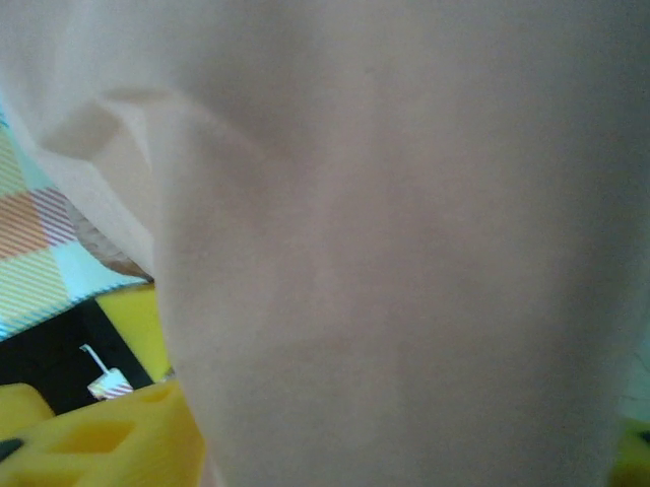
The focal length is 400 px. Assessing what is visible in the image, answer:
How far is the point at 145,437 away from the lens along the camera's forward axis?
0.07 m

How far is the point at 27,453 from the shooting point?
0.198 feet

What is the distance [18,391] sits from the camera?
10.9 cm

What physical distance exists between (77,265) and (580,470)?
2.307 feet

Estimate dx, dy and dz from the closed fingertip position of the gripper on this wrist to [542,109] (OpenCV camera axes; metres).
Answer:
(0.025, -0.051, -0.046)

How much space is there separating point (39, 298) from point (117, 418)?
0.65 metres

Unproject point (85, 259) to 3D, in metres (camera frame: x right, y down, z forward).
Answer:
(-0.371, 0.023, 0.627)

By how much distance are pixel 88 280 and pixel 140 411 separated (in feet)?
2.15

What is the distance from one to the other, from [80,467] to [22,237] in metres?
0.66

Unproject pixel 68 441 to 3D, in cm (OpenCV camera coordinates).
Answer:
(-4.3, 3.3, 6.7)

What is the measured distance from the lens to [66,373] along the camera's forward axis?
0.20 metres

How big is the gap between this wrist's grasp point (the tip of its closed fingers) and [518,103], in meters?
0.07

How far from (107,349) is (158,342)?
3.4 centimetres

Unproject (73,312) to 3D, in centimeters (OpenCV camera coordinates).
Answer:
(-13.6, 3.8, 21.9)

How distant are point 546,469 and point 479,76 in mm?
54

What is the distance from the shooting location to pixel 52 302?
607 millimetres

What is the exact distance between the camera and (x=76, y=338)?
0.702 feet

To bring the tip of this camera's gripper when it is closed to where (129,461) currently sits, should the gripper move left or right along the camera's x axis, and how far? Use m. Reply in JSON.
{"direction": "left", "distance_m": 0.030}

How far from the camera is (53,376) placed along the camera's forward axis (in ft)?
0.63

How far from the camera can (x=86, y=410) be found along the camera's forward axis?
0.239 ft

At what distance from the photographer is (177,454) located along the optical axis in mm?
75
